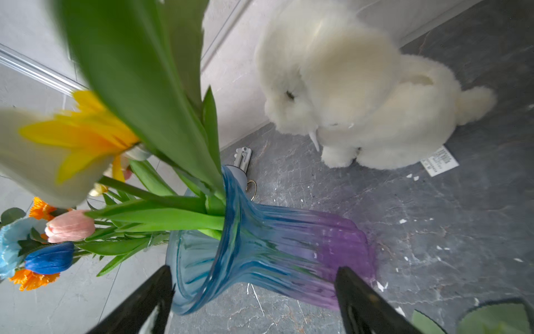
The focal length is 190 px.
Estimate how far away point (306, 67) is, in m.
0.146
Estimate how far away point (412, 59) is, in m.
0.183
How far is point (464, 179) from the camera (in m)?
0.196
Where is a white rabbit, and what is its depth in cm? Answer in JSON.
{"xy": [360, 100], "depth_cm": 13.4}
